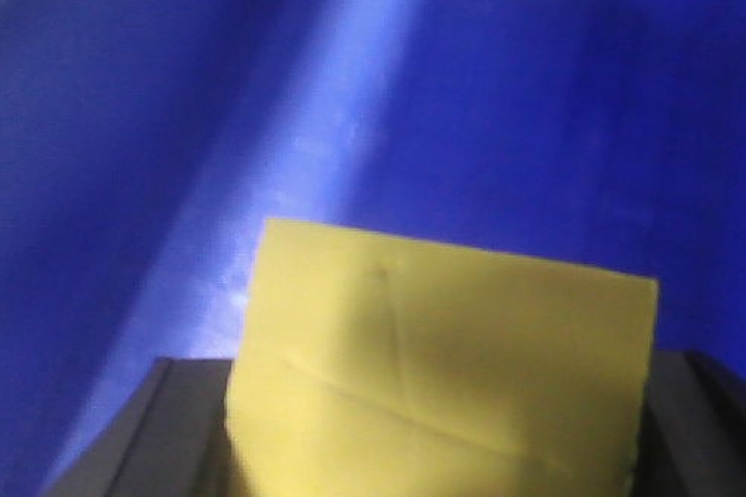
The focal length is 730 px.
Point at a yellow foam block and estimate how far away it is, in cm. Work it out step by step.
Location: (433, 399)
Opposite edges: (227, 399), (633, 451)
Size in the image = √((633 − 227)² + (451 − 399)²) = 409 px
Real size ≈ 5.4 cm
Depth = focal length × real size ÷ size in the image = 730 × 5.4 ÷ 409 = 9.6 cm
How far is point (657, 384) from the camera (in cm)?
9.9
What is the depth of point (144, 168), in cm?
39.5
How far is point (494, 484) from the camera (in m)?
0.096
